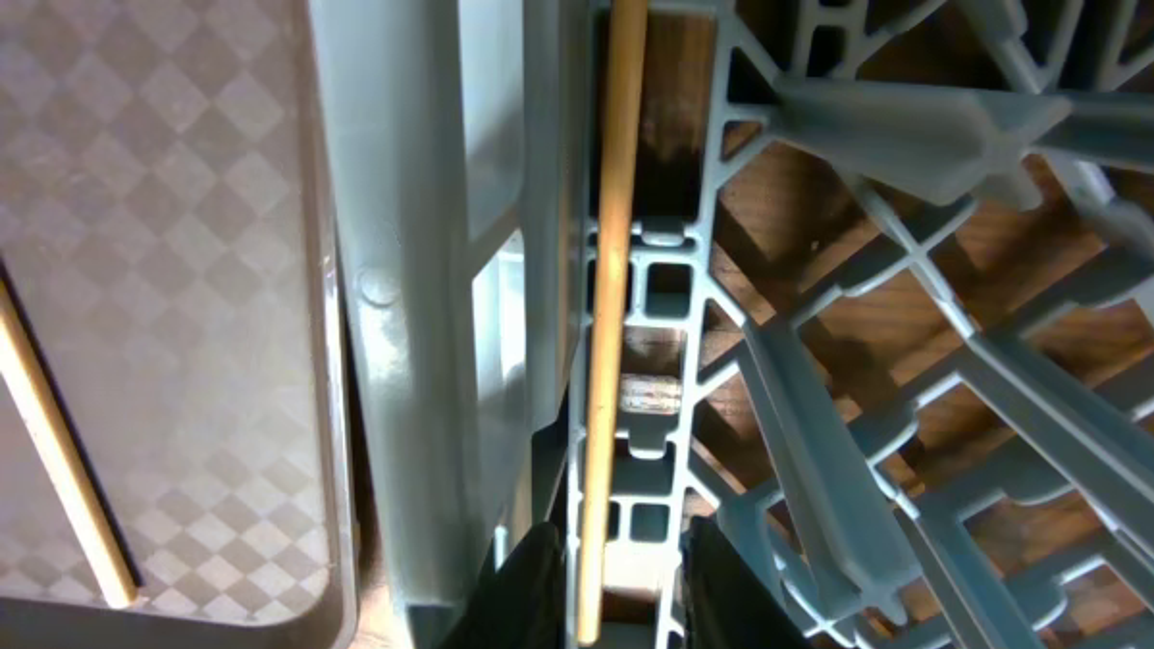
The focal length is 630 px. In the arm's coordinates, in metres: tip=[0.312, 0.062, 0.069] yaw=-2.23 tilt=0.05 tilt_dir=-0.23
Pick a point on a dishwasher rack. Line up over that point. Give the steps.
Dishwasher rack: at (415, 289)
Where the gripper would land: (617, 392)
Gap right in the picture ≈ -0.017 m
Gap up in the picture ≈ 0.050 m
Picture right, in the arm's axes = (cos(yaw), sin(yaw)) = (cos(-2.23), sin(-2.23)) = (-0.612, -0.790)
Picture up, in the arm's axes = (-sin(yaw), cos(yaw)) = (0.790, -0.612)
Move = gap right × picture right + gap up × picture up = -0.017 × (-0.612, -0.790) + 0.050 × (0.790, -0.612) = (0.050, -0.017) m
Goal = tip + move = (0.312, 0.062) + (0.050, -0.017) = (0.362, 0.045) m
Length of the move = √(0.050² + (-0.017)²) = 0.053 m
Lined up already (within 0.02 m)? 0.053 ≥ 0.02, so no
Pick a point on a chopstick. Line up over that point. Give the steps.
Chopstick: at (613, 289)
Where the gripper would land: (617, 392)
Gap right in the picture ≈ -0.001 m
Gap up in the picture ≈ 0.026 m
Picture right, in the arm's axes = (cos(yaw), sin(yaw)) = (cos(-2.23), sin(-2.23)) = (-0.612, -0.790)
Picture up, in the arm's axes = (-sin(yaw), cos(yaw)) = (0.790, -0.612)
Move = gap right × picture right + gap up × picture up = -0.001 × (-0.612, -0.790) + 0.026 × (0.790, -0.612) = (0.021, -0.015) m
Goal = tip + move = (0.312, 0.062) + (0.021, -0.015) = (0.333, 0.047) m
Length of the move = √(0.021² + (-0.015)²) = 0.026 m
Lined up already (within 0.02 m)? 0.026 ≥ 0.02, so no
